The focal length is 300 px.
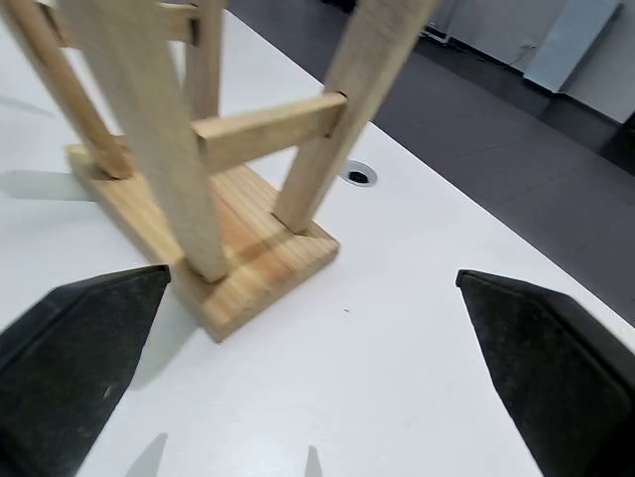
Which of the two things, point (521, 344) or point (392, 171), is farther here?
point (392, 171)

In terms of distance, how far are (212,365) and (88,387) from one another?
0.504 feet

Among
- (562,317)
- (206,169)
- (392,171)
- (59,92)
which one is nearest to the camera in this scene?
(562,317)

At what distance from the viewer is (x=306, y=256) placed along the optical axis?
264 millimetres

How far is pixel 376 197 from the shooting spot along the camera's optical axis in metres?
0.387

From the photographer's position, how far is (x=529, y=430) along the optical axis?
2.63 inches

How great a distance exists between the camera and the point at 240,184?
306mm

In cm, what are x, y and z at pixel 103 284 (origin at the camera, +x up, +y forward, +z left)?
(-0.7, 7.0, 5.0)

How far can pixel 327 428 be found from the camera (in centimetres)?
20.1

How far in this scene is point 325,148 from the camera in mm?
220

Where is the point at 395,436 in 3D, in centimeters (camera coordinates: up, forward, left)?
(-12.4, 20.7, -5.4)

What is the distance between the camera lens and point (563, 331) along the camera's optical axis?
2.31 inches

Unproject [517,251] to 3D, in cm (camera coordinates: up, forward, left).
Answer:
(0.5, 37.6, -25.0)

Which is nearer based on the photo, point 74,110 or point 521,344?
point 521,344

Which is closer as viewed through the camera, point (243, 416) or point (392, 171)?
point (243, 416)

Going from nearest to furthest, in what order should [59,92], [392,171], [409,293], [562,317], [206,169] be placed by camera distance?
1. [562,317]
2. [206,169]
3. [59,92]
4. [409,293]
5. [392,171]

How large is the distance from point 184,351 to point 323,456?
0.116m

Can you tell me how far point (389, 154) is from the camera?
473 millimetres

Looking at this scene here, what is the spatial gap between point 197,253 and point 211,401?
0.315 feet

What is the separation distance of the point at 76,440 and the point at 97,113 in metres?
0.259

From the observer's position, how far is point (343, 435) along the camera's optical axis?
0.200m

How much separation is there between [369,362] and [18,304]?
256 mm

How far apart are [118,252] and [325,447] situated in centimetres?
21.9
